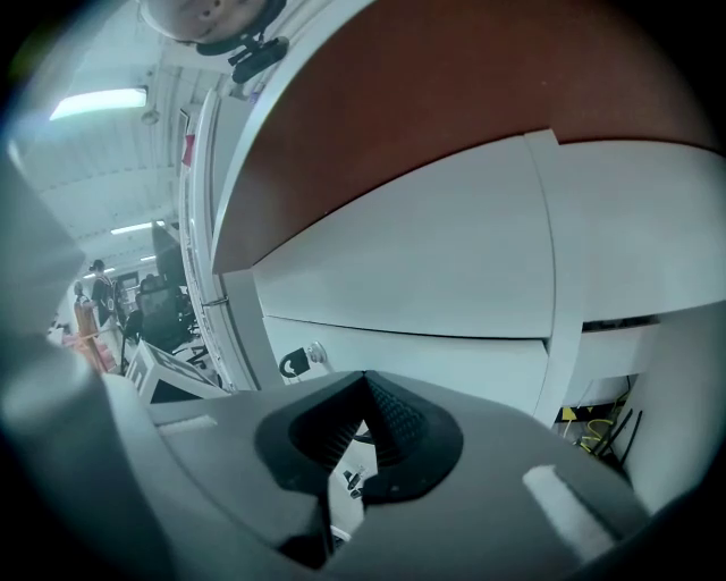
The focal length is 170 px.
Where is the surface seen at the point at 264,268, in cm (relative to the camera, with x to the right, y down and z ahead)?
(-12.4, -2.6, 19.4)

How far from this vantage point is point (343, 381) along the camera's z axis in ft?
0.290

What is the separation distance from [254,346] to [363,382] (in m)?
0.508

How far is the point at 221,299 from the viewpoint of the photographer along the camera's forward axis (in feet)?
1.288

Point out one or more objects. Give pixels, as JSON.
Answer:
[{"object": "key", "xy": [297, 364]}]

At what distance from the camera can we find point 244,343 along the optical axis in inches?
17.07

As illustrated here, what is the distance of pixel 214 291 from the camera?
37.6 cm

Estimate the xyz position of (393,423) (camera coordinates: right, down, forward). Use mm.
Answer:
(14, 69, 73)

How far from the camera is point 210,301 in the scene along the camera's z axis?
369 millimetres

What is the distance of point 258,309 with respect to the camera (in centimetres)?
47.5

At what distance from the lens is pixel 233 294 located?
0.421m

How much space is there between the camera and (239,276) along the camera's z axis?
44.0 cm
